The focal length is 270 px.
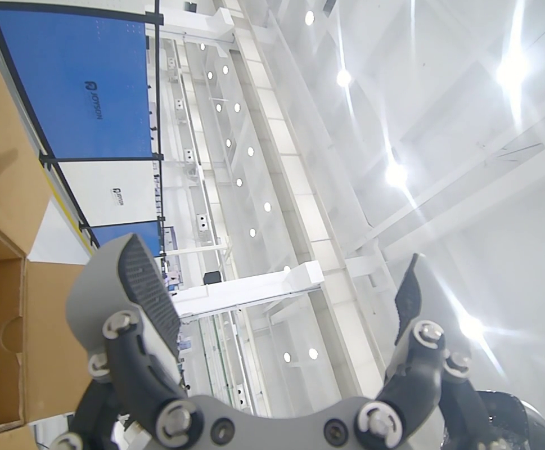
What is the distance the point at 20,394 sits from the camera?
0.317m

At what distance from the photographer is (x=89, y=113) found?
7.809 ft

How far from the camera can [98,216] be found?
3673mm

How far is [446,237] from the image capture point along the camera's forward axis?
358.7cm

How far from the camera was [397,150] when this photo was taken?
408.4 cm

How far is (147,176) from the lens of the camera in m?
3.247

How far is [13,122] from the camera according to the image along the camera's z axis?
31.6cm

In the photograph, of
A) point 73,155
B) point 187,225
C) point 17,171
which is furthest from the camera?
point 187,225

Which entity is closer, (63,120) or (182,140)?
(63,120)

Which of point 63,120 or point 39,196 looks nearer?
point 39,196

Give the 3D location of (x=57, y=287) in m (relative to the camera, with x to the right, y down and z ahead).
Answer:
(-0.330, 0.094, 0.400)

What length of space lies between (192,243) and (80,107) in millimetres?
5023

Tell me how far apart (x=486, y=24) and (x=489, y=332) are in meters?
3.693

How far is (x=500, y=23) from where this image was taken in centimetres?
271.4

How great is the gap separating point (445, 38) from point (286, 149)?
3.235 metres

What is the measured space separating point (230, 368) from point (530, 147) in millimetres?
7152

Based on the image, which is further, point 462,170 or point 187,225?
point 187,225

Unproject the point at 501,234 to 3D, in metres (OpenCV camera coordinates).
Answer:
(2.717, 0.104, 3.021)

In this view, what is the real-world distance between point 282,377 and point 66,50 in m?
7.090

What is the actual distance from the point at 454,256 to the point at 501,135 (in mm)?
1569

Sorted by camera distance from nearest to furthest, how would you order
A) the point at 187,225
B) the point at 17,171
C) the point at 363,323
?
the point at 17,171
the point at 363,323
the point at 187,225

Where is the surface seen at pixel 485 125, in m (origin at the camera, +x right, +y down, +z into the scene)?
(2.478, -1.176, 3.031)

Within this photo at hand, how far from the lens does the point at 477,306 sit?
3.313m
